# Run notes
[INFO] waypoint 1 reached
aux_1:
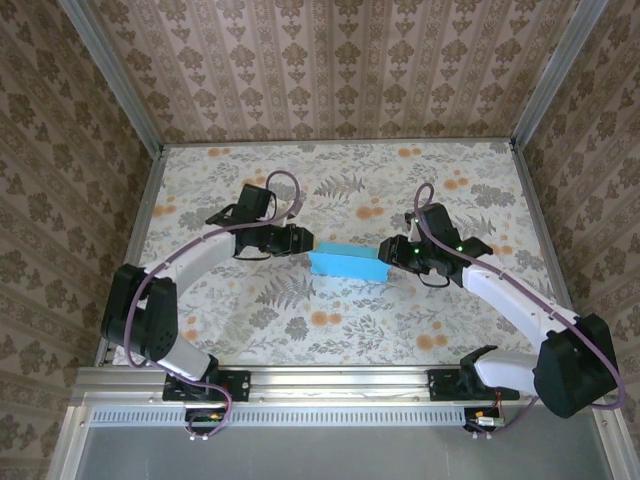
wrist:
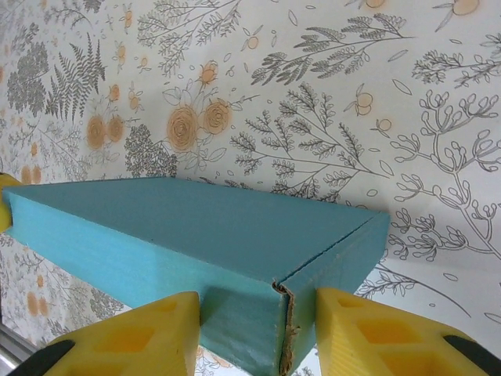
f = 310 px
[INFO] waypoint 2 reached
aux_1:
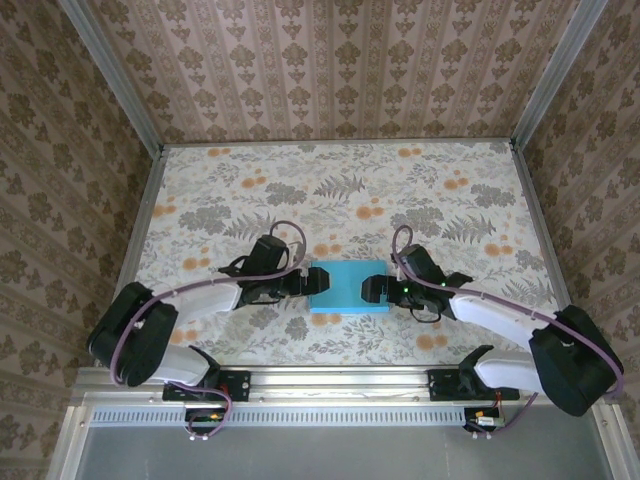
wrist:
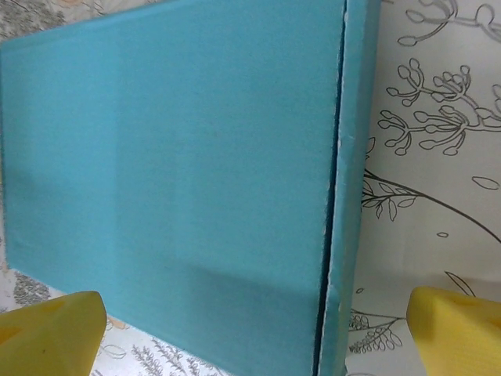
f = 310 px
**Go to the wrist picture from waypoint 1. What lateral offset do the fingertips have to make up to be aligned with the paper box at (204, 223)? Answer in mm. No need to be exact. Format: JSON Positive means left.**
{"left_mm": 22}

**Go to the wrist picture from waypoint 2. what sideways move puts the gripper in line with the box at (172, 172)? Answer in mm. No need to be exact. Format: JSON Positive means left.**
{"left_mm": 30}

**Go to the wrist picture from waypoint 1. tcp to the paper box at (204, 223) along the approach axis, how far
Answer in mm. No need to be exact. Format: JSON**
{"answer_mm": 44}

